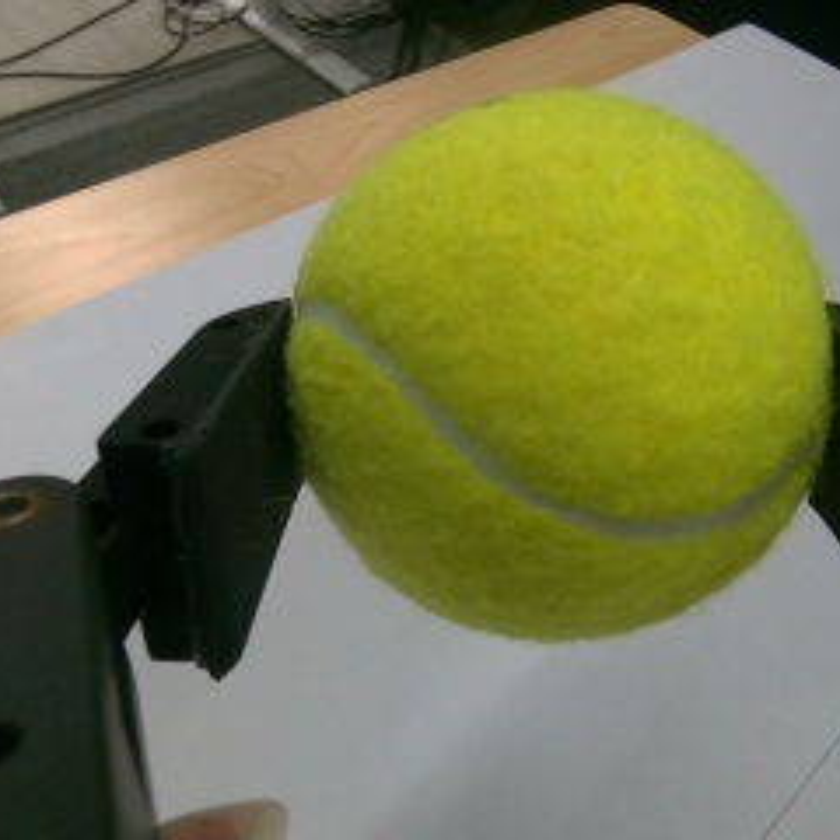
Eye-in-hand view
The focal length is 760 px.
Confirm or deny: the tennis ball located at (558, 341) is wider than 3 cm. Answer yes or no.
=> Yes.
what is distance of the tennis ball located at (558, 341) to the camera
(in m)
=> 0.079 m.
